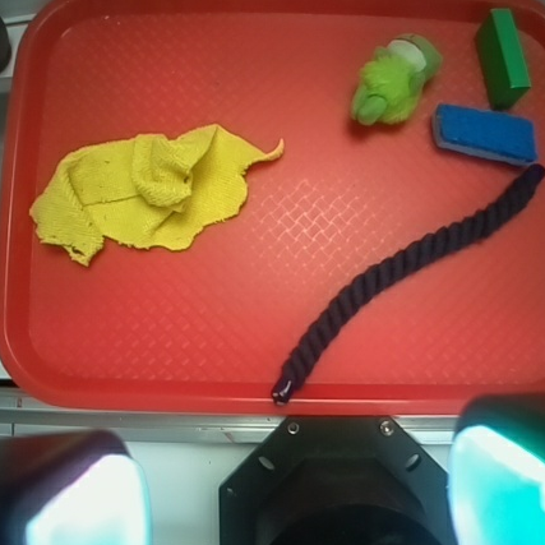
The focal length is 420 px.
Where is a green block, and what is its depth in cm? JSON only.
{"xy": [503, 56], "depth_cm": 27.0}
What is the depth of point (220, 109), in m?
0.29
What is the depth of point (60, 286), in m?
0.28
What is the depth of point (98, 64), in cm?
28.9
